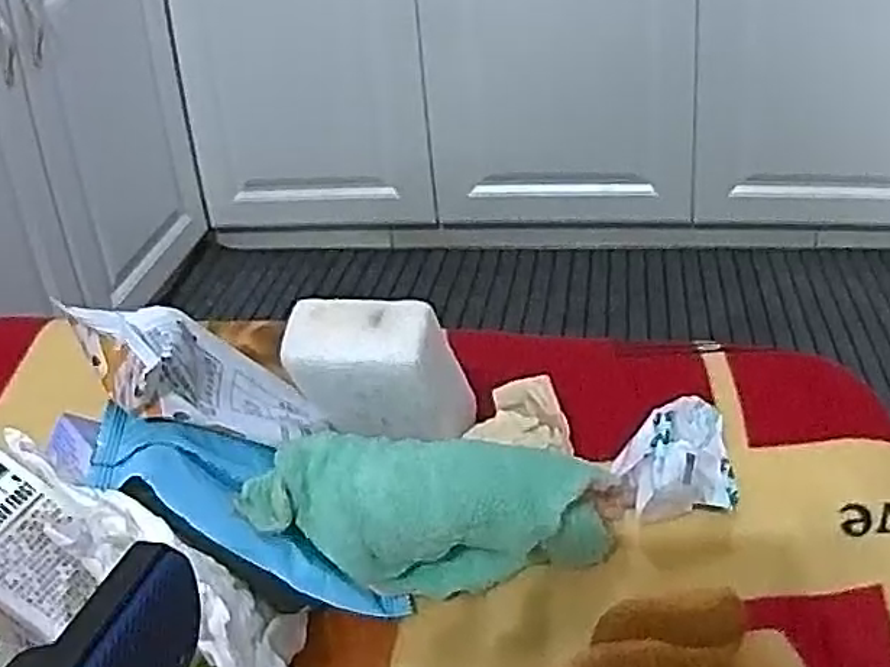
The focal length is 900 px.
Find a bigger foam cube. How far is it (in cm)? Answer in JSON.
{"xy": [374, 365], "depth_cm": 31.9}
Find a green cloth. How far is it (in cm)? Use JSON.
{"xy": [439, 505], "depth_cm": 28.8}
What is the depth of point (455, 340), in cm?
46.7
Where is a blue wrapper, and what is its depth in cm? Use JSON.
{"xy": [164, 455], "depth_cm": 28.5}
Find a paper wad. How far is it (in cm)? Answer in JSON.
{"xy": [677, 455], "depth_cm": 33.0}
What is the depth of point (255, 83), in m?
1.480
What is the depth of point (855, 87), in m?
1.424
